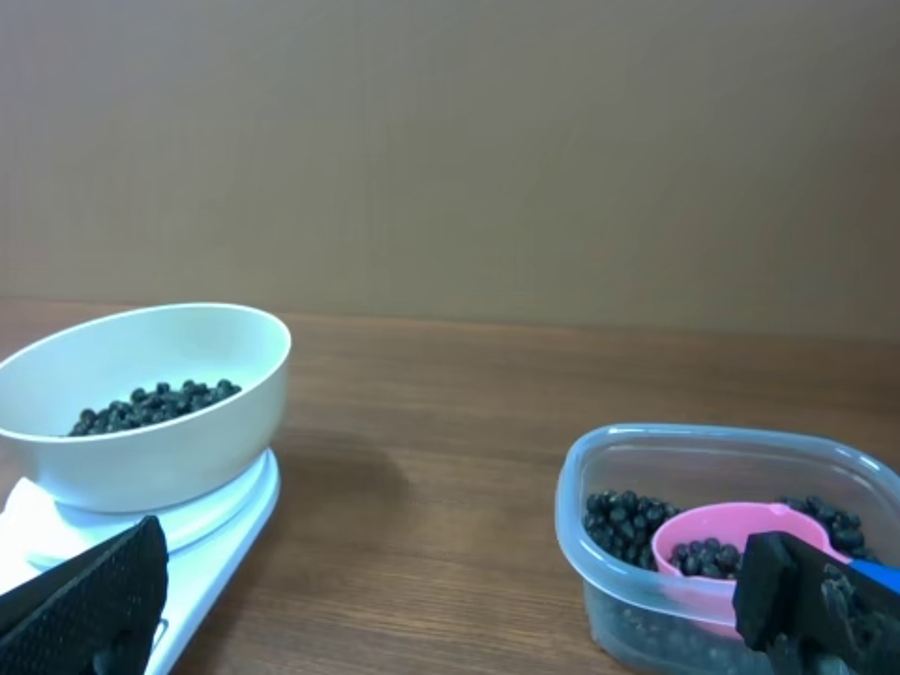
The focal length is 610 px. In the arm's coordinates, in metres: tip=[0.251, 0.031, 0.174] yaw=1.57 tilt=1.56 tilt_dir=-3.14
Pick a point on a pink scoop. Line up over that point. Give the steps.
Pink scoop: at (728, 522)
Spot straight below the gripper: below the picture
Offset right in the picture ≈ 0.130 m
Offset up in the picture ≈ 0.165 m
Picture right, in the arm's axes = (cos(yaw), sin(yaw)) = (cos(1.57), sin(1.57)) = (0.001, 1.000)
Picture up, in the arm's axes = (-sin(yaw), cos(yaw)) = (-1.000, 0.001)
Move = offset right · picture right + offset up · picture up = 0.130 · (0.001, 1.000) + 0.165 · (-1.000, 0.001) = (-0.165, 0.130) m
Target = tip + move = (0.251, 0.031) + (-0.165, 0.130) = (0.086, 0.161) m
Distance to move = √((-0.165)² + 0.130²) = 0.210 m
Lined up to begin with (within 0.02 m)? 0.210 ≥ 0.02, so no
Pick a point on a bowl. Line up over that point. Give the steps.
Bowl: at (137, 469)
Spot straight below the gripper: below the picture
Offset right in the picture ≈ -0.161 m
Offset up in the picture ≈ 0.167 m
Picture right, in the arm's axes = (cos(yaw), sin(yaw)) = (cos(1.57), sin(1.57)) = (0.001, 1.000)
Picture up, in the arm's axes = (-sin(yaw), cos(yaw)) = (-1.000, 0.001)
Move = offset right · picture right + offset up · picture up = -0.161 · (0.001, 1.000) + 0.167 · (-1.000, 0.001) = (-0.167, -0.161) m
Target = tip + move = (0.251, 0.031) + (-0.167, -0.161) = (0.084, -0.130) m
Distance to move = √((-0.167)² + (-0.161)²) = 0.232 m
Lined up to begin with (within 0.02 m)? 0.232 ≥ 0.02, so no
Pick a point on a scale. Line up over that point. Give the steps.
Scale: at (42, 531)
Spot straight below the gripper: below the picture
Offset right in the picture ≈ -0.229 m
Offset up in the picture ≈ 0.174 m
Picture right, in the arm's axes = (cos(yaw), sin(yaw)) = (cos(1.57), sin(1.57)) = (0.001, 1.000)
Picture up, in the arm's axes = (-sin(yaw), cos(yaw)) = (-1.000, 0.001)
Move = offset right · picture right + offset up · picture up = -0.229 · (0.001, 1.000) + 0.174 · (-1.000, 0.001) = (-0.174, -0.229) m
Target = tip + move = (0.251, 0.031) + (-0.174, -0.229) = (0.077, -0.198) m
Distance to move = √((-0.174)² + (-0.229)²) = 0.288 m
Lined up to begin with (within 0.02 m)? 0.288 ≥ 0.02, so no
